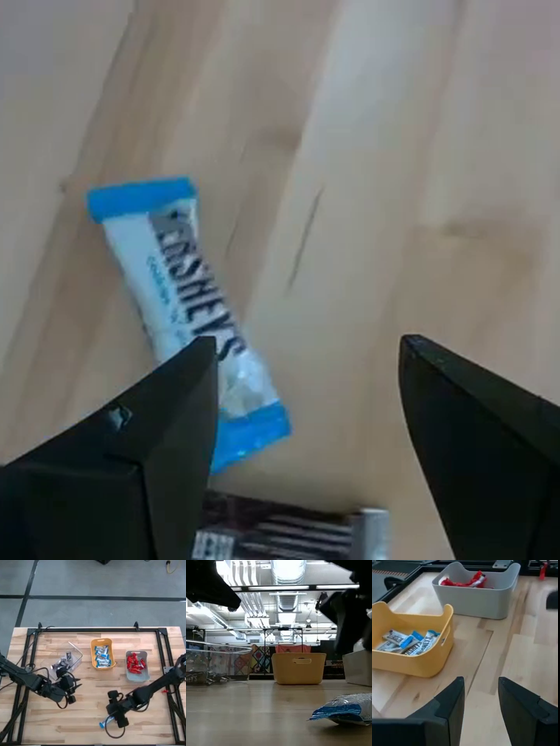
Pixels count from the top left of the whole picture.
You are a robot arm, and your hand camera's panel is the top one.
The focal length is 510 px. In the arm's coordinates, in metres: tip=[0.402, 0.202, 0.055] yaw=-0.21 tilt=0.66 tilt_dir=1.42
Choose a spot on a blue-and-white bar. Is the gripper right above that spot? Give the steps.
Blue-and-white bar: at (187, 318)
Where the gripper would land: (315, 386)
Error right in the image ≈ -0.038 m
Error up in the image ≈ 0.019 m
Image right, in the arm's axes = (cos(yaw), sin(yaw)) = (cos(-0.21), sin(-0.21)) = (0.978, -0.208)
Image up, in the arm's axes = (-sin(yaw), cos(yaw)) = (0.208, 0.978)
Move = error right * image right + error up * image up = -0.038 * (0.978, -0.208) + 0.019 * (0.208, 0.978) = (-0.033, 0.026) m
Target = tip + move = (0.402, 0.202) + (-0.033, 0.026) = (0.369, 0.228) m
Distance to move = sqrt((-0.033)^2 + 0.026^2) = 0.042 m
Lined up (within 0.02 m)? 0.042 >= 0.02, so no
